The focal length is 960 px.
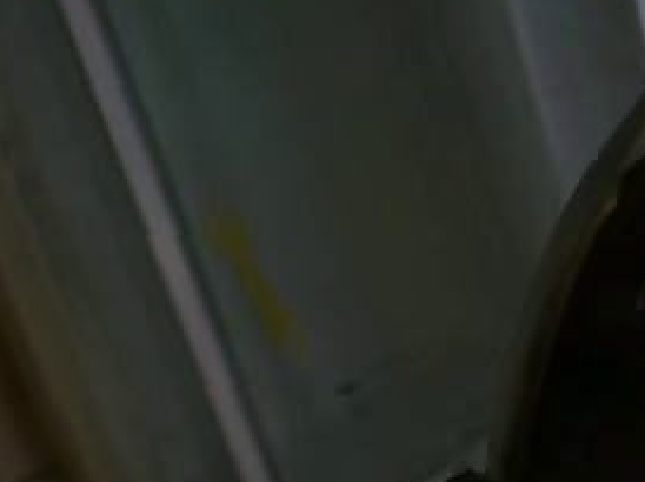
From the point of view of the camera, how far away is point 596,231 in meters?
0.077

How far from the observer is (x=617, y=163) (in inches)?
3.12

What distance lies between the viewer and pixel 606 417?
6.9 centimetres

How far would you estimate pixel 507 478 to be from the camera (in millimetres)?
79
